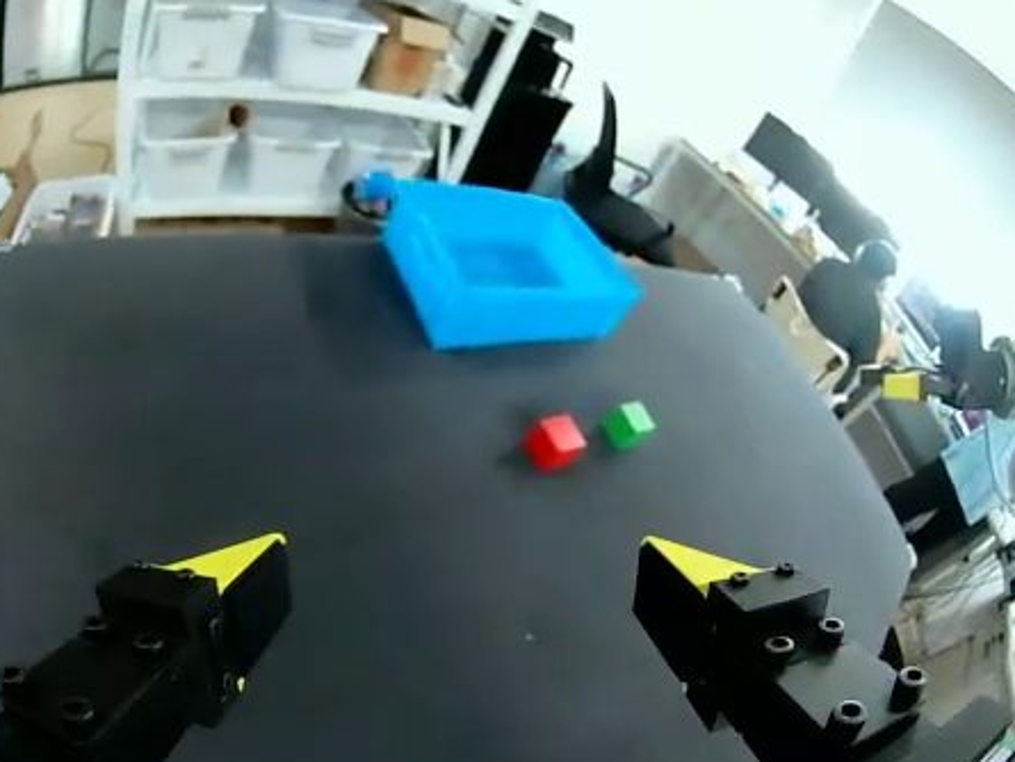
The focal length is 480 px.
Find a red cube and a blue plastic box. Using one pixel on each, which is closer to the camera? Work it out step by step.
Red cube: at (557, 441), depth ≈ 35.7 cm
Blue plastic box: at (500, 265), depth ≈ 53.9 cm
Compare the depths: 35.7 < 53.9
Answer: red cube
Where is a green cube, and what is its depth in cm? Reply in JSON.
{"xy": [628, 425], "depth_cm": 40.7}
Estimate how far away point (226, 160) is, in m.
1.318
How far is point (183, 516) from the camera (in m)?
0.241
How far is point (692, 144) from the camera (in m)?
2.421
